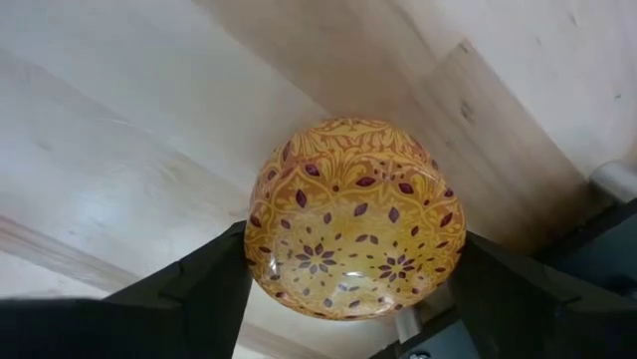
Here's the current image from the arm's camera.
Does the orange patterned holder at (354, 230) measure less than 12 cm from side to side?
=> Yes.
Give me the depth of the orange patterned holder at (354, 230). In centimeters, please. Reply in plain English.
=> The camera sees the orange patterned holder at (354, 230) at a depth of 8.1 cm.
